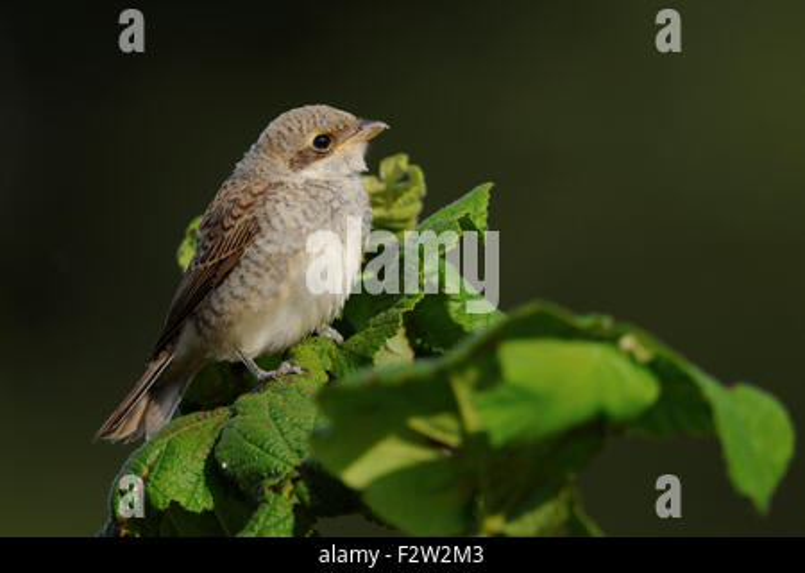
How long is the bird @ 260,262 in reality (inches)? Format: JSON
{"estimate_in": 6.3}
